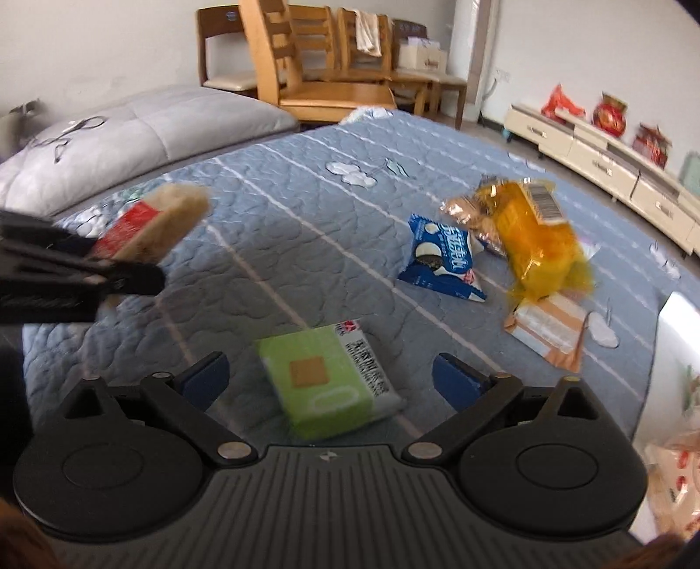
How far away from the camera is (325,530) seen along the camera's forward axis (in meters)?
0.04

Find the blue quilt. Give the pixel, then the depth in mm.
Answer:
(285,210), 295 mm

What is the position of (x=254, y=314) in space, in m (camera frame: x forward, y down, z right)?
(0.202, 0.022, -0.051)

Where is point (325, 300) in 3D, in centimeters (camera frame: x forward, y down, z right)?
(21.5, 1.3, -0.6)

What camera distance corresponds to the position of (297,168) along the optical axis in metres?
0.36

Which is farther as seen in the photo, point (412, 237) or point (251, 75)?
point (251, 75)

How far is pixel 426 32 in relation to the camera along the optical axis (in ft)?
5.59

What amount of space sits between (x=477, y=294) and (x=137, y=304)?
24.2cm

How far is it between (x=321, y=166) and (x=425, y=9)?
7.700ft

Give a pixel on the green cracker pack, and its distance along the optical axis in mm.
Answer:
(328,382), 156 mm

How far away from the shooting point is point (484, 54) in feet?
6.09

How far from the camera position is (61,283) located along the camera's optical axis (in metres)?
0.10

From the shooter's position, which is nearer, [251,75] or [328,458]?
[328,458]

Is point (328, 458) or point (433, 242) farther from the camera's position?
point (433, 242)

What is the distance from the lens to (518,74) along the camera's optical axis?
1.86 metres

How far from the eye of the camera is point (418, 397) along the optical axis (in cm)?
16.7

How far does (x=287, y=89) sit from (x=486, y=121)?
2.06 m

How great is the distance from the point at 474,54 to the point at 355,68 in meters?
1.03

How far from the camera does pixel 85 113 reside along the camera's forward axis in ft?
2.99
